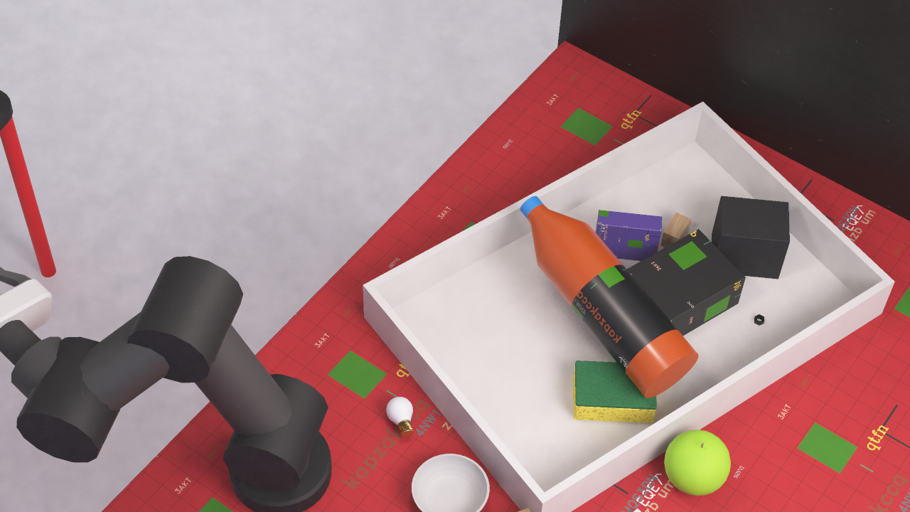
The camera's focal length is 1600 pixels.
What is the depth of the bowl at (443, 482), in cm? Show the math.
True span ≈ 9.6 cm
Opposite edges: (412, 482), (488, 482)
Span in the image = 488 - 412 = 76 px
Distance = focal length × true span / span in the image = 1600 × 9.6 / 76 = 202.1 cm
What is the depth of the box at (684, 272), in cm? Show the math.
True span ≈ 11.8 cm
Opposite edges: (664, 248), (720, 313)
Span in the image = √((720 - 664)² + (313 - 248)²) = 86 px
Distance = focal length × true span / span in the image = 1600 × 11.8 / 86 = 219.5 cm
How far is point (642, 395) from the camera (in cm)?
209.5
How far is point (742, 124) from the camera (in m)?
2.423
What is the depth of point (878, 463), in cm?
209.2
